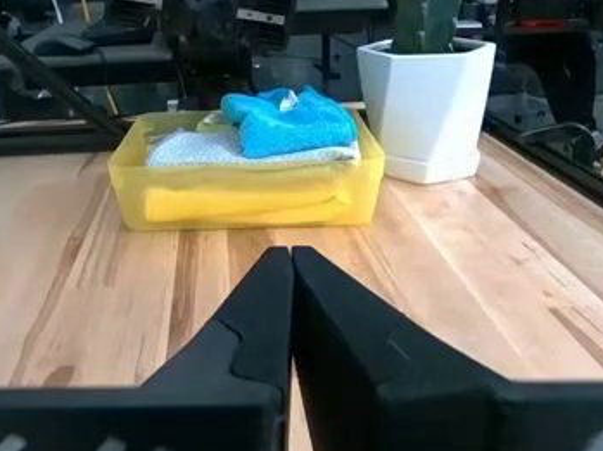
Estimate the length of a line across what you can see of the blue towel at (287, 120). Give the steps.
Actual size ≈ 10.3 cm
Endpoints: (239, 127), (347, 112)
Size in pixels = √((347 - 239)² + (127 - 112)²) = 109 px
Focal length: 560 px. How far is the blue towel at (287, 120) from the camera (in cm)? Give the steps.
Depth = focal length × actual size / size in pixels = 560 × 10.3 / 109 = 52.9 cm
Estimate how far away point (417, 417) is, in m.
0.050
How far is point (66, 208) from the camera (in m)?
0.577
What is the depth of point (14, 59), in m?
0.724
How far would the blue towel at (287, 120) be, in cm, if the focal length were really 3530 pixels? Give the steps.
Depth = focal length × actual size / size in pixels = 3530 × 10.3 / 109 = 333.6 cm
